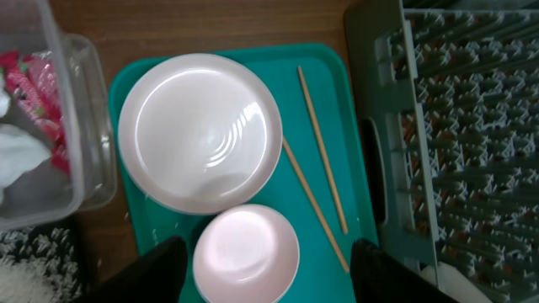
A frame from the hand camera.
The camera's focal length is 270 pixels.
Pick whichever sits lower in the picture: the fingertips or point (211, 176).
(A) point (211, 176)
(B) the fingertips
B
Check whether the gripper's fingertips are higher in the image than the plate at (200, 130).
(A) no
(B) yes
A
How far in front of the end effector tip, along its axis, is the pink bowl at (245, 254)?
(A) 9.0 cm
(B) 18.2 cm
B
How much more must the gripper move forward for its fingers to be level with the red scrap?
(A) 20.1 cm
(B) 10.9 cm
A
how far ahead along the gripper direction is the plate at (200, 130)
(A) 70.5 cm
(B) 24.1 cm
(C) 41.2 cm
B
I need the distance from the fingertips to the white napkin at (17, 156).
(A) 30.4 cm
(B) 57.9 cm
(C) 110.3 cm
A
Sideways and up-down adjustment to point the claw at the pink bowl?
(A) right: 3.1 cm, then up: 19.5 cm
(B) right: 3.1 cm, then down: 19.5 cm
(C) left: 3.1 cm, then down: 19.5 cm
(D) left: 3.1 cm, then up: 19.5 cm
C
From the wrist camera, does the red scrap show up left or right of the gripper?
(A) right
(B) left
B
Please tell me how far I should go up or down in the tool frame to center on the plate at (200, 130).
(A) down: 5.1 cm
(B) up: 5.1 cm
A
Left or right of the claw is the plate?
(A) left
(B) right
A
